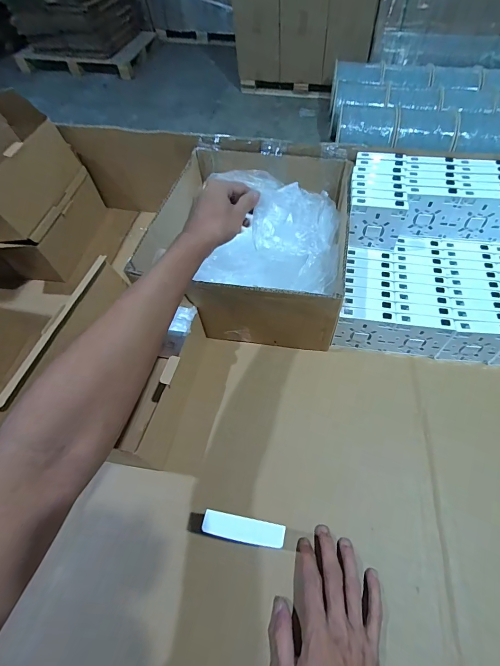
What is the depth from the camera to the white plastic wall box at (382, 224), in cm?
53.4
